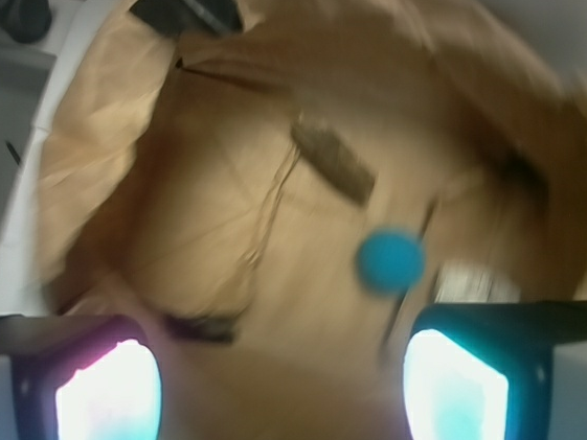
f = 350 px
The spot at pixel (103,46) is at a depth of 10.9 centimetres.
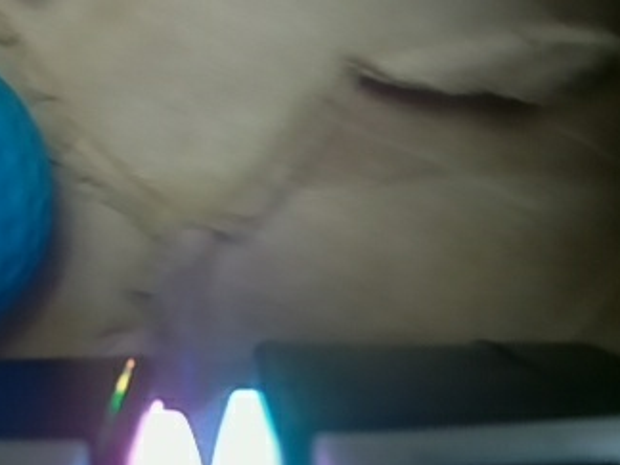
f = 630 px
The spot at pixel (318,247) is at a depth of 9.5 centimetres.
